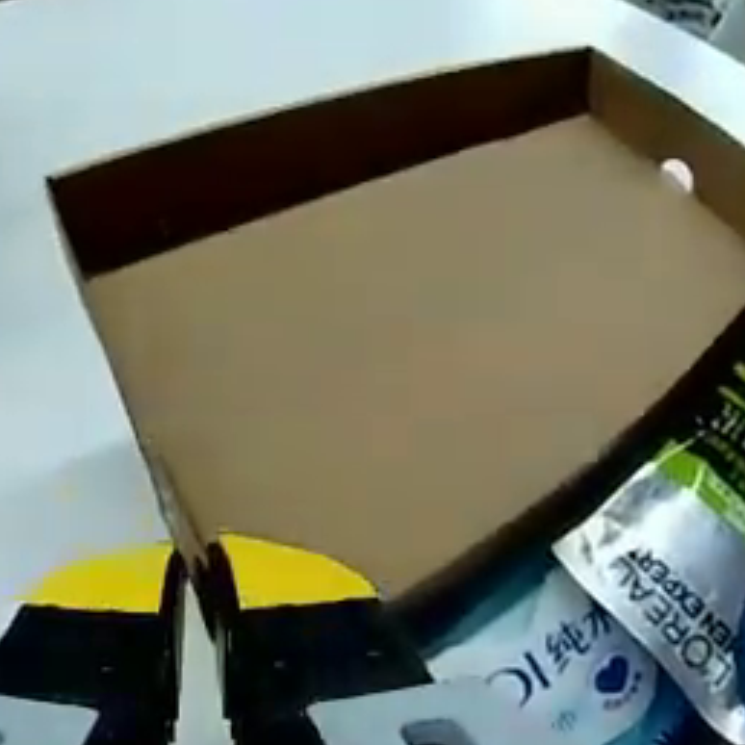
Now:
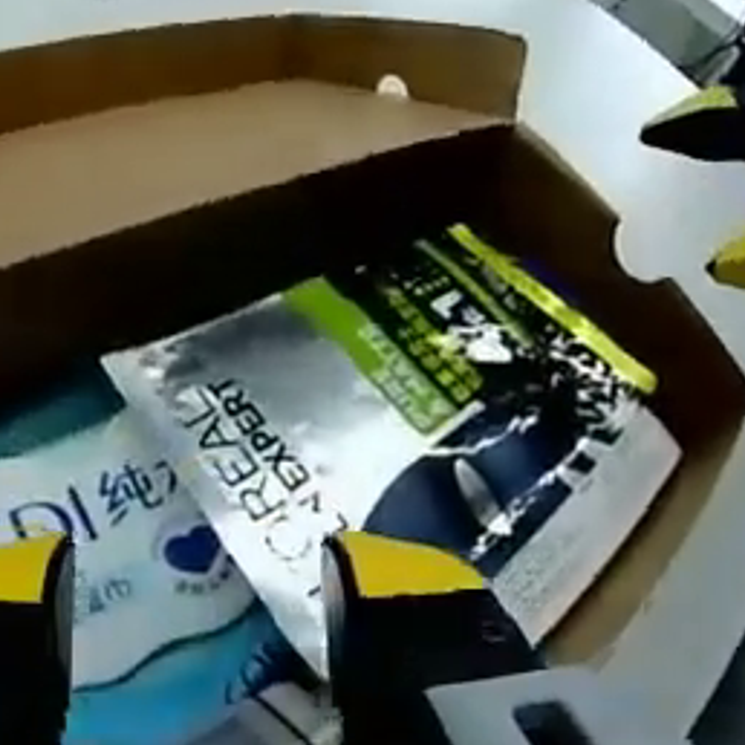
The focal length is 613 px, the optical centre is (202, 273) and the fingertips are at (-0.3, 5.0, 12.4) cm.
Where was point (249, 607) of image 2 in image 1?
[649, 708]
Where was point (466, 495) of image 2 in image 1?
out of view
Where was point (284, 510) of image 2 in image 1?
[691, 632]
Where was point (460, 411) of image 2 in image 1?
out of view
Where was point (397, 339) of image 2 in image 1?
[730, 481]
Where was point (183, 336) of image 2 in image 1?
[599, 513]
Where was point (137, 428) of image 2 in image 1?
[564, 594]
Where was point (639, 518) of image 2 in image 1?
out of view
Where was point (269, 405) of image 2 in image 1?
[670, 558]
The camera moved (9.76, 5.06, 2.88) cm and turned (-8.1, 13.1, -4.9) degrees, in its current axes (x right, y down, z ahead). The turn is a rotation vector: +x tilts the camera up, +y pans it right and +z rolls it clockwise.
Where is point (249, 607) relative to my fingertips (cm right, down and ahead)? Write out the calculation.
Match in image 1: (649, 708)
Lens distortion: too large to triangulate
Depth by eye ≈ 15.6 cm
Right of the camera ≈ 1.4 cm
Down from the camera ≈ 9.6 cm
From the fingertips = (right, down, depth) - fingertips = (1.4, 9.6, 15.6) - (-0.3, 5.0, 12.4) = (1.7, 4.6, 3.2) cm
Would the fingertips close on that exact spot? no
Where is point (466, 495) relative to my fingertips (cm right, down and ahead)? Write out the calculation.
Match in image 1: out of view, so can't triangulate
Depth by eye ≈ 15.0 cm
Right of the camera ≈ 7.3 cm
Down from the camera ≈ 6.1 cm
From the fingertips = (right, down, depth) - fingertips = (7.3, 6.1, 15.0) - (-0.3, 5.0, 12.4) = (7.6, 1.1, 2.6) cm
Would the fingertips close on that exact spot? no
